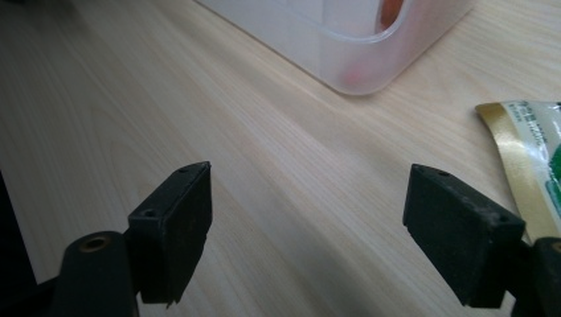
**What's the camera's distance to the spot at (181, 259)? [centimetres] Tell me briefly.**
Somewhere near 7.2 cm.

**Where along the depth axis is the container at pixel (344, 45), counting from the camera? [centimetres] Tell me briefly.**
13.4 cm from the camera.

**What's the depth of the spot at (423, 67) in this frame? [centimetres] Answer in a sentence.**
Its depth is about 18.0 cm.

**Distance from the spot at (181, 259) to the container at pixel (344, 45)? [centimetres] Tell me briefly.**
About 11.4 cm, straight-line.

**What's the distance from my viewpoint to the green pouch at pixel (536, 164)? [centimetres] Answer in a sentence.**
I'd say 13.1 cm.

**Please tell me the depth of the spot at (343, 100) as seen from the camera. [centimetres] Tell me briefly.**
Roughly 17.7 cm from the viewpoint.

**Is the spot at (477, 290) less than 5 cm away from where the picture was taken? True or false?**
false

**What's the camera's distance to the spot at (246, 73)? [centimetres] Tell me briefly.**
Approximately 20.1 cm.

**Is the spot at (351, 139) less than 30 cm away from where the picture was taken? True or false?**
true

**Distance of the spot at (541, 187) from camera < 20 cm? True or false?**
true

